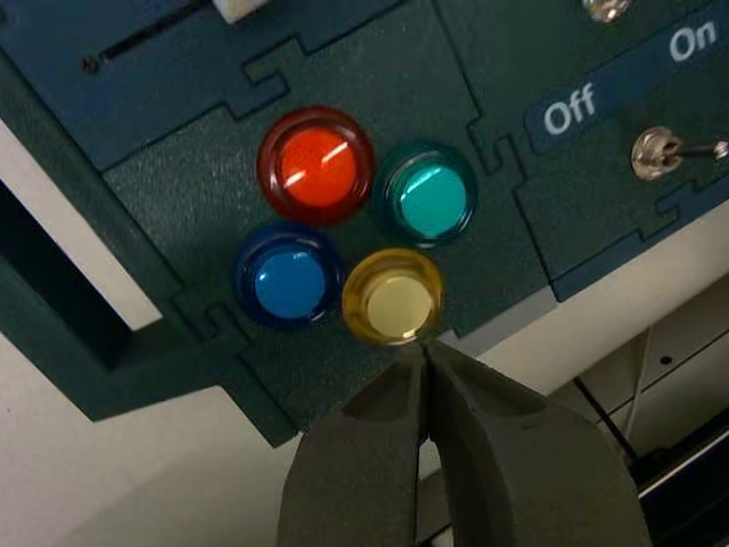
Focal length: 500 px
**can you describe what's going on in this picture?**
a gripper is reaching in from the bottom of the view towards a dark green and blue panel. the panel has a cluster of four coloured buttons, a metal toggle switch with labels beside it, and part of a slider at the top. there's a pale surface around and behind the panel.

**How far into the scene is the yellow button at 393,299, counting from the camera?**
0.15 meters

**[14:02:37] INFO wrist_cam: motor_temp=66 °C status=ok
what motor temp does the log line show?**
the log shows a motor temp of 66 °C.

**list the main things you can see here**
coloured buttons, toggle switch, slider, panel, gripper

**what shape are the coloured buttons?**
round

